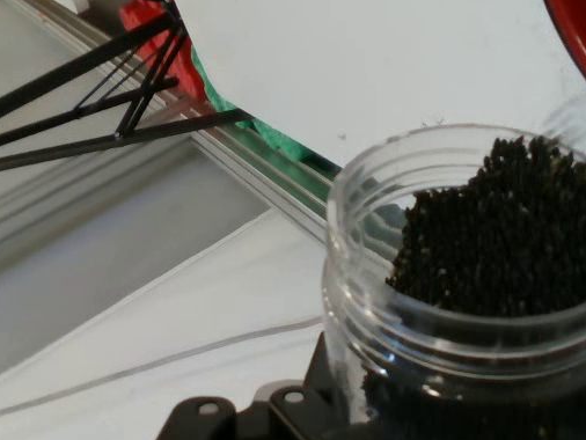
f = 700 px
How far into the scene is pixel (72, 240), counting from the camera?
About 1.059 m.
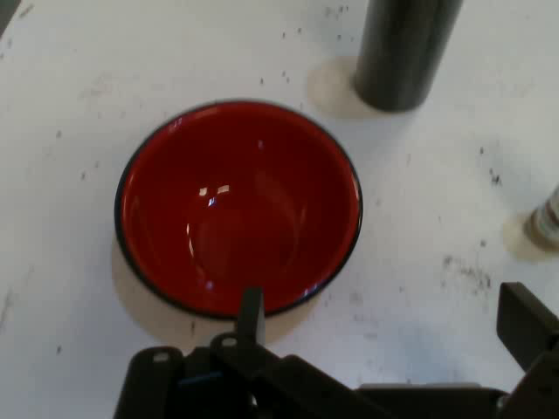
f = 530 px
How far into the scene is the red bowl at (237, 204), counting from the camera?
About 0.399 m.
